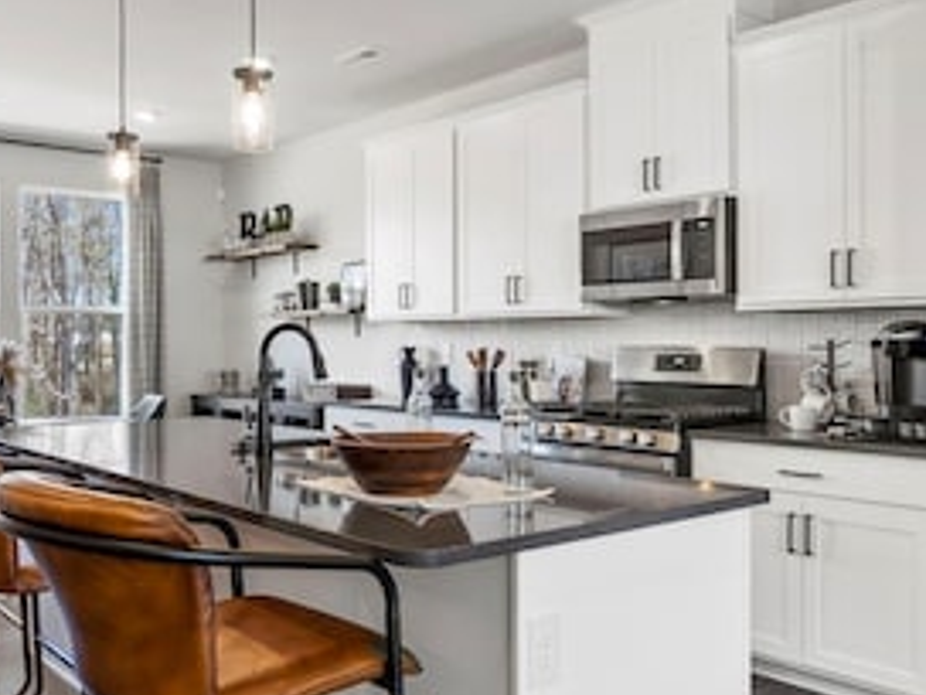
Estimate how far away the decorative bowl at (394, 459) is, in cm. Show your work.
Edge pixels: (332, 444), (472, 444)
True size ≈ 27.7 cm
Size in pixels = 472 - 332 = 140 px
Focal length ≈ 1010 px
Distance from the camera = focal length × true size / size in pixels = 1010 × 27.7 / 140 = 199.8 cm
